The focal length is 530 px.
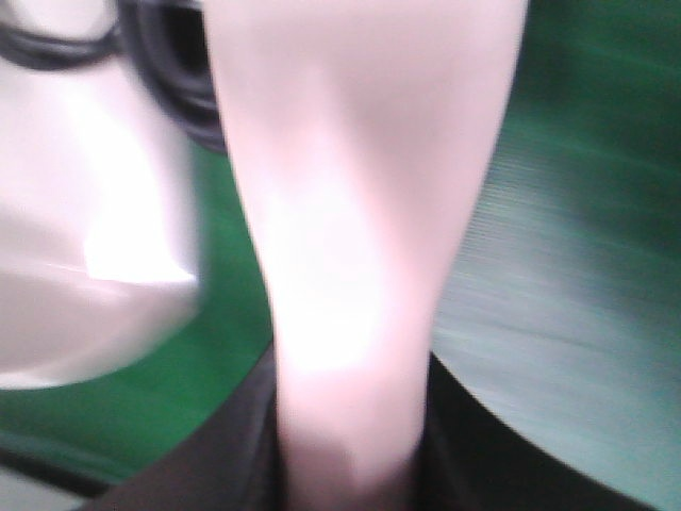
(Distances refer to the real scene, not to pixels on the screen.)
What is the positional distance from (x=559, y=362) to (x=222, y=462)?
0.11 meters

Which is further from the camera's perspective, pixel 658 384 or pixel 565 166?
pixel 658 384

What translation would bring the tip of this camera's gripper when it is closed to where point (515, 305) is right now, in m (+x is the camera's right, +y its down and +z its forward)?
(0.048, -0.012, 0.025)

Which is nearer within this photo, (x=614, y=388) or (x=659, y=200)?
(x=659, y=200)

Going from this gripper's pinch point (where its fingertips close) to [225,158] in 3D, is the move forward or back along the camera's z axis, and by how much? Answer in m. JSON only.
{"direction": "forward", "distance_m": 0.036}

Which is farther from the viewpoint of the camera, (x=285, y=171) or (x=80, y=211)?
(x=80, y=211)

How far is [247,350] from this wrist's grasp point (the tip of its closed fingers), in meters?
0.08

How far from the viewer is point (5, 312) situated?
0.18 m

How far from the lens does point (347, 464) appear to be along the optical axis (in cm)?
8.7

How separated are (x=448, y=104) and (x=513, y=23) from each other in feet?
0.07

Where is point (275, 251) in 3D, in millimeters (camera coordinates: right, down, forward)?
(-11, 2, 90)

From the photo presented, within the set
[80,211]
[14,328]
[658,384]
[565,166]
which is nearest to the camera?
[565,166]

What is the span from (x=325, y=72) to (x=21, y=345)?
156mm

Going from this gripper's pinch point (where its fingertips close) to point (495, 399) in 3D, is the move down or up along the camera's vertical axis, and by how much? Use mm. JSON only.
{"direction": "down", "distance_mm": 19}

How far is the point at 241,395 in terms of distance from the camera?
98mm

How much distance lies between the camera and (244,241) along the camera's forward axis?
183 mm

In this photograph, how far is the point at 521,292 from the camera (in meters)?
0.14

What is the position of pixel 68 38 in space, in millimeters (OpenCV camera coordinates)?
(-91, -66, 177)

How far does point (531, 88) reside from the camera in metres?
0.12

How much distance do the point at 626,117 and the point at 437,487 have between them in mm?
91

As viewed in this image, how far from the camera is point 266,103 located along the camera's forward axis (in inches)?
3.35

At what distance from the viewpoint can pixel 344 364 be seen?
0.290ft

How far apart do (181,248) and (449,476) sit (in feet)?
0.47

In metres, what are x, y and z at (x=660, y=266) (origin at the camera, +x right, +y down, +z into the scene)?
(0.081, 0.007, 0.135)

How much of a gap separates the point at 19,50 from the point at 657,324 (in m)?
0.22

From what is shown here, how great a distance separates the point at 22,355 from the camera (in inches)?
6.96

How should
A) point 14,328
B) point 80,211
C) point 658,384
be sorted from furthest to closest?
point 80,211
point 14,328
point 658,384
